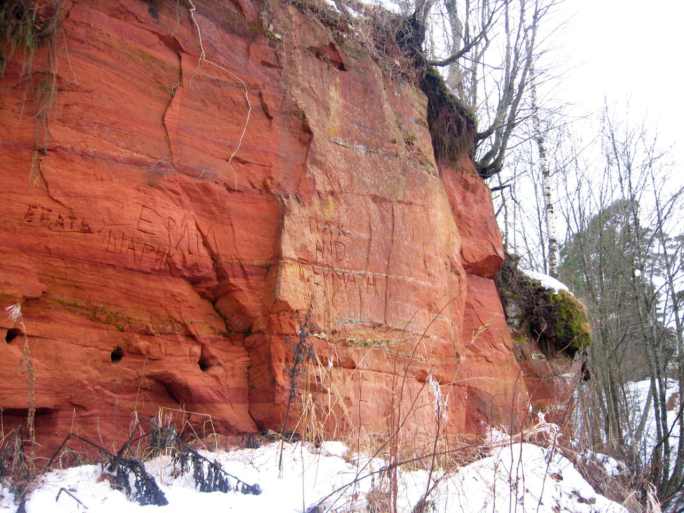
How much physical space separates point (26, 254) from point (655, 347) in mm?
11573

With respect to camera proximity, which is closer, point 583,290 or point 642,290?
point 642,290

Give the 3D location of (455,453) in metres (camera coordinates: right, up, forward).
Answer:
(0.92, -1.61, 4.58)

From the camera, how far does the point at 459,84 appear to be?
12180mm

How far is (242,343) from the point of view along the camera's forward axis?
5.63 meters

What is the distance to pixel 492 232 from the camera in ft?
28.7

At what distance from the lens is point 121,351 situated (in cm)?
494

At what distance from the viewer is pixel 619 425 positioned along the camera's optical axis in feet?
38.1

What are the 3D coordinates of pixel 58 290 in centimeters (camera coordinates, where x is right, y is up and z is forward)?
(-237, -29, 471)

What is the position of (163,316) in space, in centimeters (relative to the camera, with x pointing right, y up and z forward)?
(-164, -55, 519)

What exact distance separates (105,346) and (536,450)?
409 cm

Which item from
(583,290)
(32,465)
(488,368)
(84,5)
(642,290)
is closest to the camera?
(32,465)

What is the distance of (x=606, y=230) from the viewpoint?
16.4 metres

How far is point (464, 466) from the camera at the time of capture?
4461 mm

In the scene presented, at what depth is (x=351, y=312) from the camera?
5973 millimetres

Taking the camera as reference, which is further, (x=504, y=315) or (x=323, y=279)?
(x=504, y=315)

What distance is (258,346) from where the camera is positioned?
5.52m

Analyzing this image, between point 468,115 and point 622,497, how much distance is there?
573cm

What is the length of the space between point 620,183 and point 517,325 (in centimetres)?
772

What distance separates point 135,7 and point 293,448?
461 centimetres

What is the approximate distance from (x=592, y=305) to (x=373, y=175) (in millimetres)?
10027

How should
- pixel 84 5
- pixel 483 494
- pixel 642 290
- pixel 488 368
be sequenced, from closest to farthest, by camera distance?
pixel 483 494, pixel 84 5, pixel 488 368, pixel 642 290
